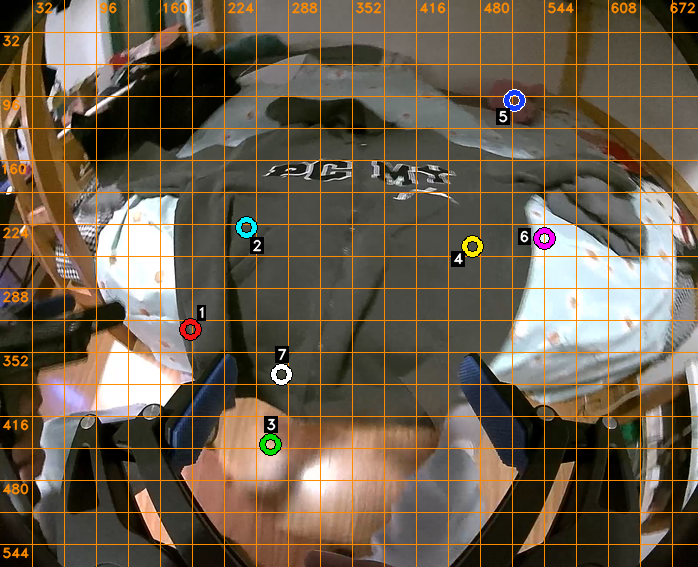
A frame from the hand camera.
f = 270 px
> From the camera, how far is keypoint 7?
Roughly 36.2 centimetres.
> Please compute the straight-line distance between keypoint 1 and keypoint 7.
About 14.7 centimetres, straight-line.
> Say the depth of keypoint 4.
About 37.3 centimetres from the camera.
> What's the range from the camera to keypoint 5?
Estimated at 78.0 centimetres.
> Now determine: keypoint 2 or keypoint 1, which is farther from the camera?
That would be keypoint 2.
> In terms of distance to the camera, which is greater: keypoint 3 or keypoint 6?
Keypoint 3 is deeper.
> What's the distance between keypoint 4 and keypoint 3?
Around 71.2 centimetres, point to point.
